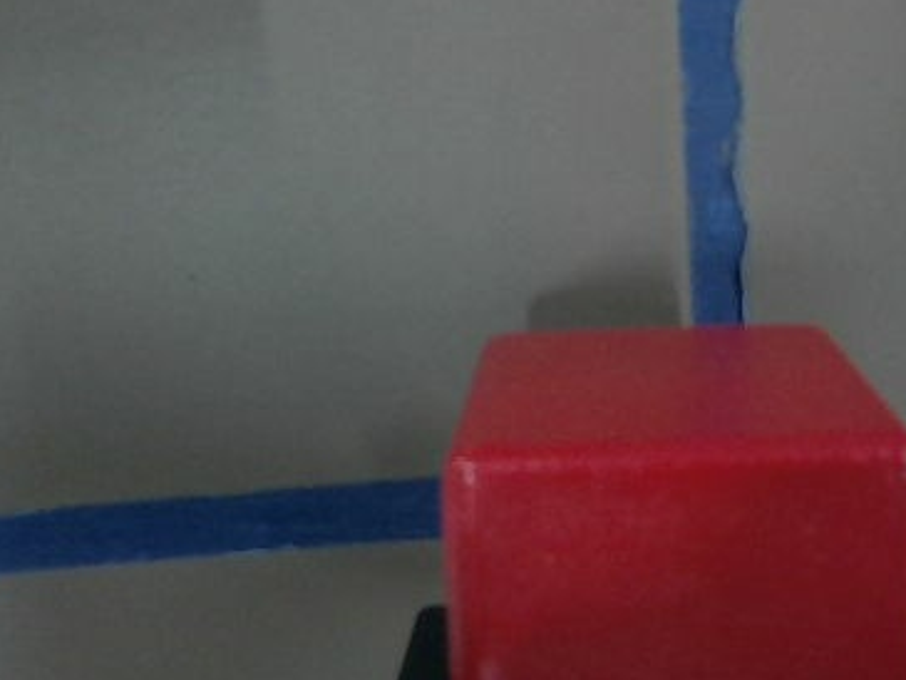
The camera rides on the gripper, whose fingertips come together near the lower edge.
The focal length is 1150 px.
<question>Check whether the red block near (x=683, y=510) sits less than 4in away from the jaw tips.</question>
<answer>yes</answer>
